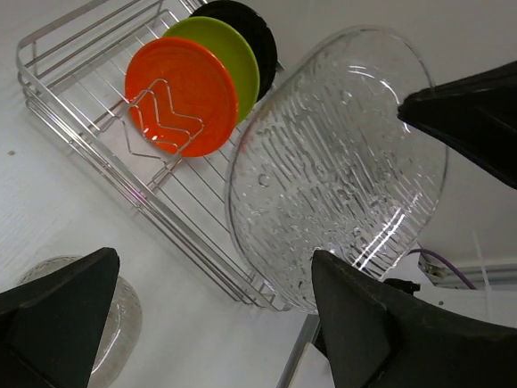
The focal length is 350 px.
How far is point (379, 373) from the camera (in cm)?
8.2
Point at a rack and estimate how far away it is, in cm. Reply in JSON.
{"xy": [72, 62], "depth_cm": 45.1}
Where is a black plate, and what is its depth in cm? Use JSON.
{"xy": [241, 17], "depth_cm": 46.1}
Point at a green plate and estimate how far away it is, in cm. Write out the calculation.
Location: (215, 35)
Endpoints: (188, 19), (256, 98)
Apparent size = √((256 - 188)² + (98 - 19)²) = 104 px
True size ≈ 12.8 cm
Depth = focal length × true size / apparent size = 350 × 12.8 / 104 = 43.1 cm
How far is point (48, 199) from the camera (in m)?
0.402
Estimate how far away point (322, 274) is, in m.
0.132
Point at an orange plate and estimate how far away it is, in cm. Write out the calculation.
Location: (202, 93)
Endpoints: (143, 46), (218, 147)
Apparent size = √((218 - 143)² + (147 - 46)²) = 126 px
True size ≈ 14.8 cm
Depth = focal length × true size / apparent size = 350 × 14.8 / 126 = 41.1 cm
